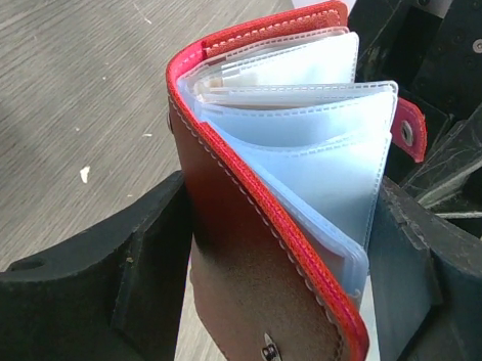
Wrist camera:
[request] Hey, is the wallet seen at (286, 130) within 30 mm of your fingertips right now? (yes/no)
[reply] no
